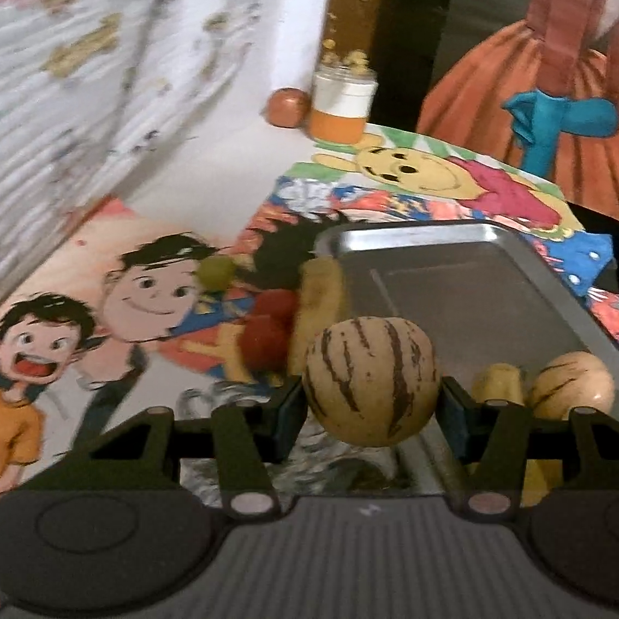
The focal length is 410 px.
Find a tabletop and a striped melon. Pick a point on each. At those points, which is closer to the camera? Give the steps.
Tabletop: pixel (159, 292), depth ≈ 25.5 cm
Striped melon: pixel (372, 378), depth ≈ 12.6 cm
Compare the depths: 12.6 < 25.5
Closer to the camera: striped melon
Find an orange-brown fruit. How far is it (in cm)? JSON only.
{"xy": [287, 108], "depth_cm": 53.4}
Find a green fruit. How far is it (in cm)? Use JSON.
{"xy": [217, 270], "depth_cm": 26.0}
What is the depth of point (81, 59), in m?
0.180
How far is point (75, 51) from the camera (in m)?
0.170
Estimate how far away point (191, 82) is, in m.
0.323
